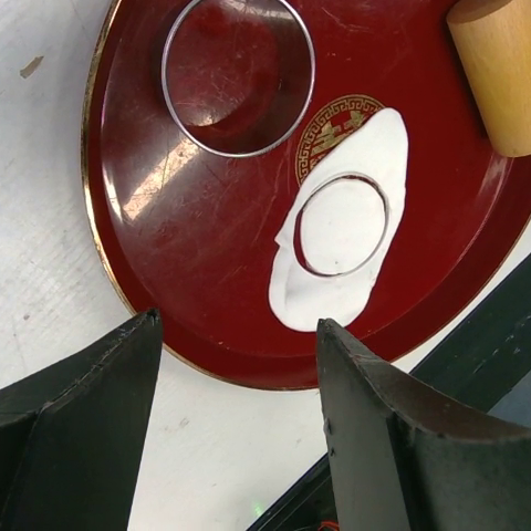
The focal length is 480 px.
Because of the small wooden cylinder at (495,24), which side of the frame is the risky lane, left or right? Right
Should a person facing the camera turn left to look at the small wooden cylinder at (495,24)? Yes
